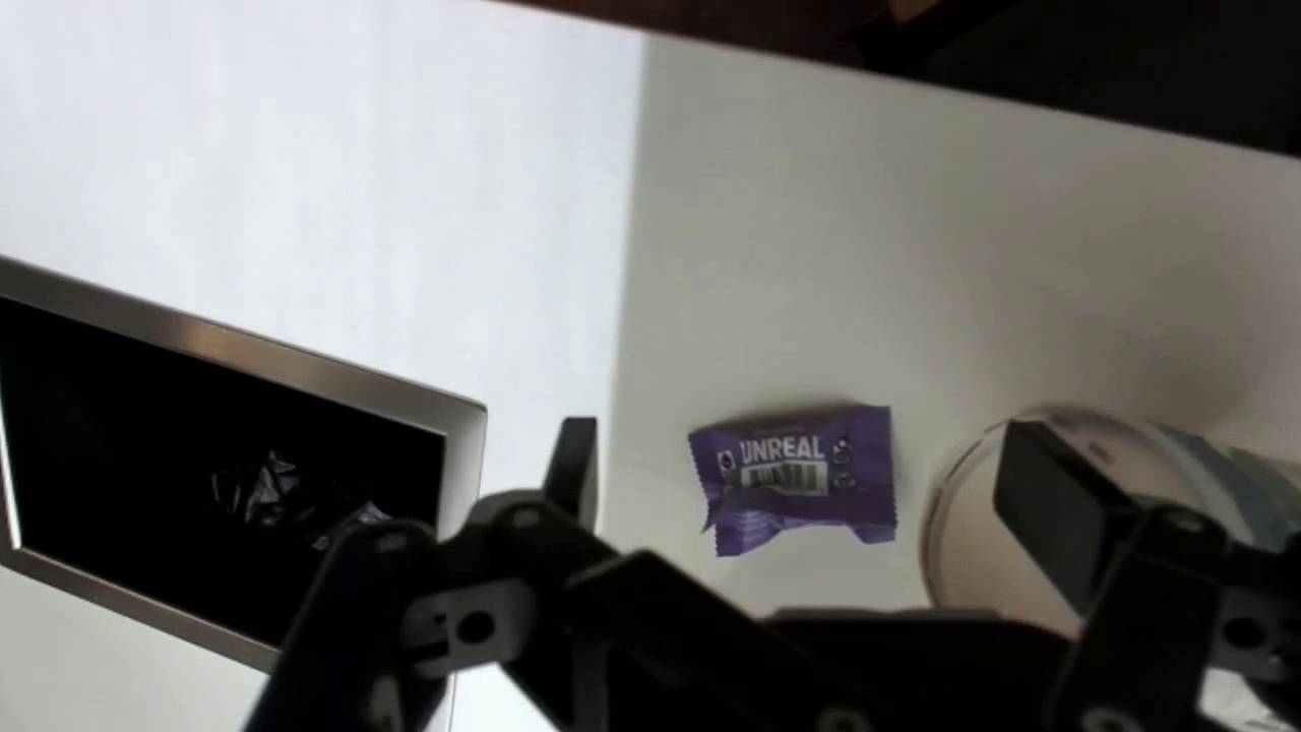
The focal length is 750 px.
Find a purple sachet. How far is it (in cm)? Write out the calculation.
Pixel: (797, 471)
Edges: (704, 489), (891, 473)
Apparent size = sqrt((891 - 704)**2 + (489 - 473)**2) = 188 px
True size ~ 6.7 cm
Depth = focal length * true size / apparent size = 750 * 6.7 / 188 = 26.7 cm
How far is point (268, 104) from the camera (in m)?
0.29
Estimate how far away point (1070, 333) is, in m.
0.24
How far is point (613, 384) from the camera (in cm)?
28.9
